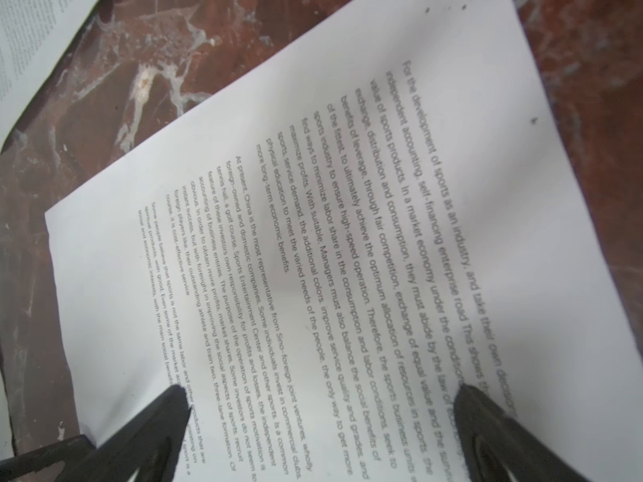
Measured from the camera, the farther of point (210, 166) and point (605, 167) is point (210, 166).
